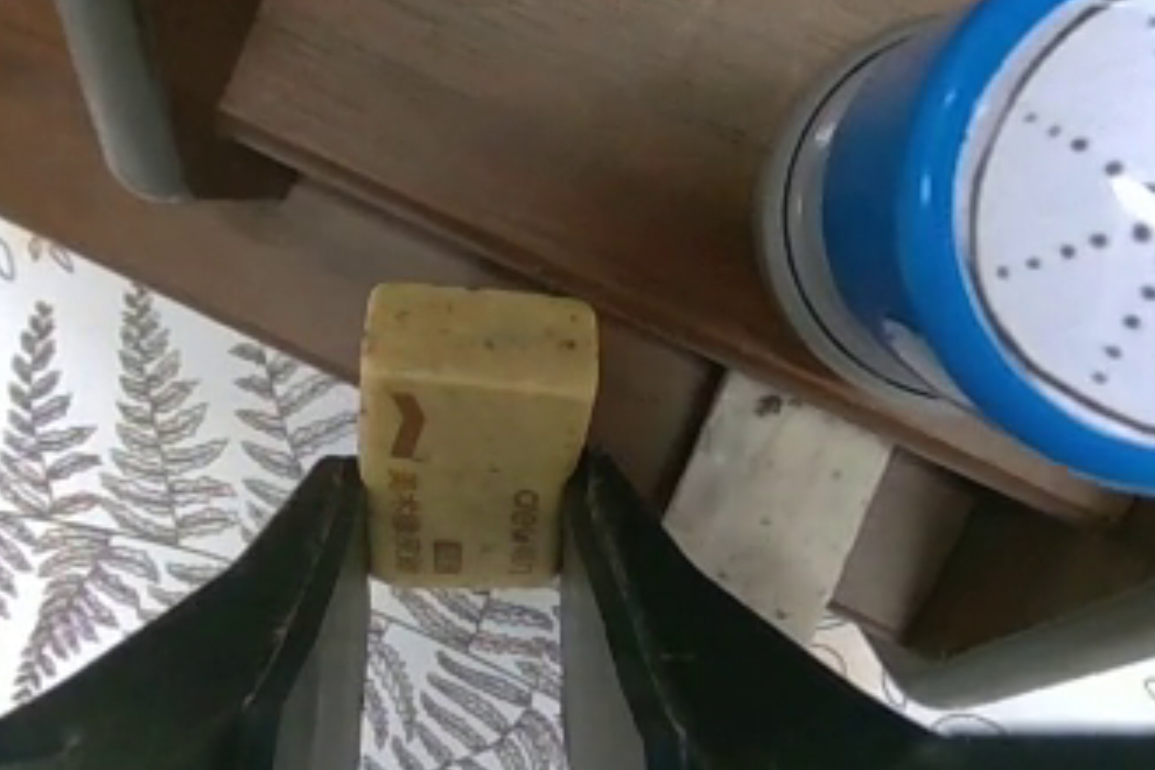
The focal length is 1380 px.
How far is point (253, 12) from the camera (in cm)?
12.8
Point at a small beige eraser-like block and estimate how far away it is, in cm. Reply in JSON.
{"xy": [474, 376], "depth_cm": 12.5}
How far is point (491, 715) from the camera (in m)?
0.217
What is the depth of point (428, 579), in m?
0.144
